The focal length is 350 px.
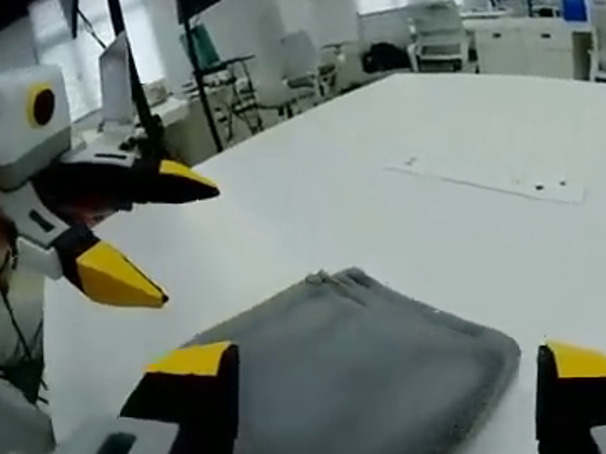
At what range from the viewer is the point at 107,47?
0.803 meters

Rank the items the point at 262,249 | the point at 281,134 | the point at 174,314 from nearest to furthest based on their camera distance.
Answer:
the point at 174,314
the point at 262,249
the point at 281,134

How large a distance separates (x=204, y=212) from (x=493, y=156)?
456 mm

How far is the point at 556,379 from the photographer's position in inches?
2.62

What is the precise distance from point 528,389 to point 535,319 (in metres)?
0.064

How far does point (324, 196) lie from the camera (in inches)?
19.49

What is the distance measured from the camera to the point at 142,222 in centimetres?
61.6

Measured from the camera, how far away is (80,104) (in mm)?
3686

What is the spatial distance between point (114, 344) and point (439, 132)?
590 mm

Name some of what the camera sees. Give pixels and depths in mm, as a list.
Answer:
- white strip (494, 179): 399 mm

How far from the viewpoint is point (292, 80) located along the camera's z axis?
130.01 inches

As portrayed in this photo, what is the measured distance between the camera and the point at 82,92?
366.3 centimetres

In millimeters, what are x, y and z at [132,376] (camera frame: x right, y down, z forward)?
(-177, 150, 304)

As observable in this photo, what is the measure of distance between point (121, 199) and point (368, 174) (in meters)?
0.365

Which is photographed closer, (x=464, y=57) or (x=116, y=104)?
(x=116, y=104)

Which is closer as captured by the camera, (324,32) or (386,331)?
(386,331)

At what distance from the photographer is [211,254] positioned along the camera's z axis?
452 millimetres

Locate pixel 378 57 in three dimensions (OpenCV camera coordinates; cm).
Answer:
(53.9, -129.8, 245.4)
